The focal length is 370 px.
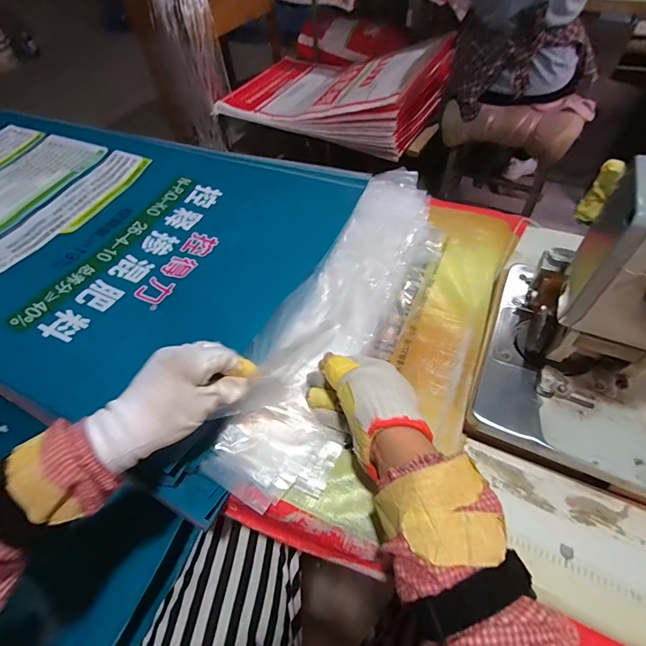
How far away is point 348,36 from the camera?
188.7 centimetres

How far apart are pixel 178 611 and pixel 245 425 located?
0.220m

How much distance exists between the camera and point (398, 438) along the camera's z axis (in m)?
0.275

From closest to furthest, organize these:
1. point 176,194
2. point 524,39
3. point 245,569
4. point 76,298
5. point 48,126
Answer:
point 245,569, point 76,298, point 176,194, point 48,126, point 524,39

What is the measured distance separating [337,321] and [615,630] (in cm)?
36.2

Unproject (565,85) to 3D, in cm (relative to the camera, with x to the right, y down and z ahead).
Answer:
(78.9, -77.1, 121.6)

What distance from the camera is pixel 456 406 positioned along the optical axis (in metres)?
0.392

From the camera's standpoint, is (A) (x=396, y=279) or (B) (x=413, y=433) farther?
(A) (x=396, y=279)

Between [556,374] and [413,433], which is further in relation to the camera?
[556,374]

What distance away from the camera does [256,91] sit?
6.093 ft

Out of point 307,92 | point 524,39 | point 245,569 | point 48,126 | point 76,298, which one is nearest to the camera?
point 245,569

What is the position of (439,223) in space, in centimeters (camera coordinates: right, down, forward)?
(17.3, -14.7, 55.6)

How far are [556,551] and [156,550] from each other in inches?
16.20

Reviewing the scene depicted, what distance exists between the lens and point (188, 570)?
16.78 inches

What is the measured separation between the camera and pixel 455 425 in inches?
15.03

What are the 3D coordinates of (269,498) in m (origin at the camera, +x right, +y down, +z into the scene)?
(-0.050, 0.162, 0.345)

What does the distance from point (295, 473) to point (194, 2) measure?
1877 millimetres

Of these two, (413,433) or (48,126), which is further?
(48,126)

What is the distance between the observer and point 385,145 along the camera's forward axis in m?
1.460

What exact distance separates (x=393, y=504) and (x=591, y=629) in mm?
214

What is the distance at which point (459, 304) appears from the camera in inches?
18.65

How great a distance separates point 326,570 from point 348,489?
0.714 meters

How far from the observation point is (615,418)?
35.3 centimetres
